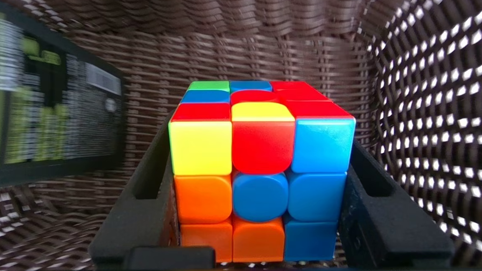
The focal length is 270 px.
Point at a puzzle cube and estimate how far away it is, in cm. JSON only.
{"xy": [259, 189], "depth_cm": 9.4}
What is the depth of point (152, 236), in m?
0.068
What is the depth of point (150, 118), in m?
0.184
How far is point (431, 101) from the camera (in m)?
0.138
